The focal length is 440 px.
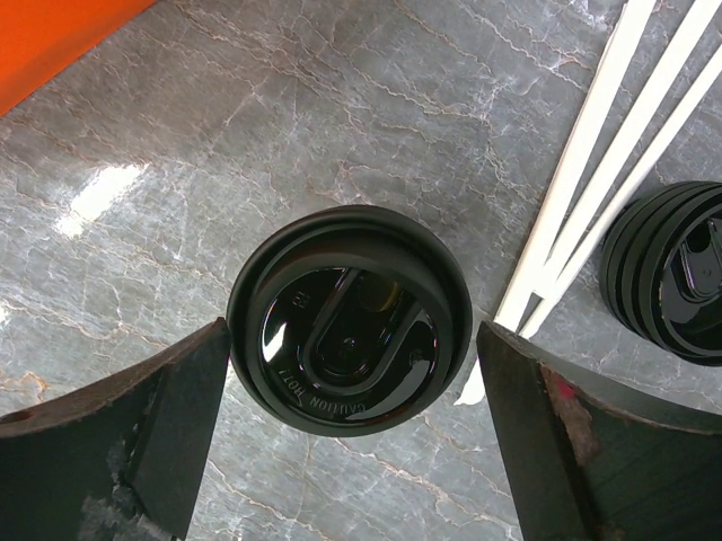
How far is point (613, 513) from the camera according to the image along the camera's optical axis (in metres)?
0.073

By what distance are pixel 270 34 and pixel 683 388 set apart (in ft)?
1.082

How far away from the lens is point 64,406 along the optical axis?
81 millimetres

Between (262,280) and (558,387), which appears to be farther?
(262,280)

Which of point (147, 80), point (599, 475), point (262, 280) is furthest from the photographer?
point (147, 80)

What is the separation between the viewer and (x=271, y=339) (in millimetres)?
144

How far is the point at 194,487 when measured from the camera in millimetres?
116

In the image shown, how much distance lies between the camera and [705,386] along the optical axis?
0.287 meters

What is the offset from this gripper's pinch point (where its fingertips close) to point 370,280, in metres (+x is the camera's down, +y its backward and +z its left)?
(-0.018, 0.008, -0.006)

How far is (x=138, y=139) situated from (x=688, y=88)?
0.296 meters

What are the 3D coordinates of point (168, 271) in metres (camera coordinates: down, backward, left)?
(0.000, -0.245, 0.106)

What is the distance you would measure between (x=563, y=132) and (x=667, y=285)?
3.84 inches

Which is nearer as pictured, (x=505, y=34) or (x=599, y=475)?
(x=599, y=475)

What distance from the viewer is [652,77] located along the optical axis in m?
0.234

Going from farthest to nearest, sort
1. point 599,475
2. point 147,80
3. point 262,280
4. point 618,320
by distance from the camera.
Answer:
point 618,320 → point 147,80 → point 262,280 → point 599,475

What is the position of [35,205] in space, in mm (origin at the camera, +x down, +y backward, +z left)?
(-35, -232, 172)

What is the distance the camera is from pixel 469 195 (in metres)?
0.246

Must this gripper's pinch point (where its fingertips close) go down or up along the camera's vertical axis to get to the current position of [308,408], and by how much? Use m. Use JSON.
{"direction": "down", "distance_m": 0.026}

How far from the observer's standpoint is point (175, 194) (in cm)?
23.5

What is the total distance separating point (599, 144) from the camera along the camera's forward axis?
0.791 feet

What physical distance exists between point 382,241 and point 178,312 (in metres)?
0.160

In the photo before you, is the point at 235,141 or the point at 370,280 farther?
the point at 235,141

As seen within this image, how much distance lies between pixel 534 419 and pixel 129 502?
3.46 inches

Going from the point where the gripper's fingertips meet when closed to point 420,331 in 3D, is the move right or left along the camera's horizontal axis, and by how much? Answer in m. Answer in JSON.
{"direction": "right", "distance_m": 0.022}

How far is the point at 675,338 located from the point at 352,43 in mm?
218

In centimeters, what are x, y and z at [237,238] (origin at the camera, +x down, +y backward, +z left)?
(-1.8, -24.3, 6.7)

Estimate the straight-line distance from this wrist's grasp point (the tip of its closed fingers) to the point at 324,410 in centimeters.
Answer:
2.9
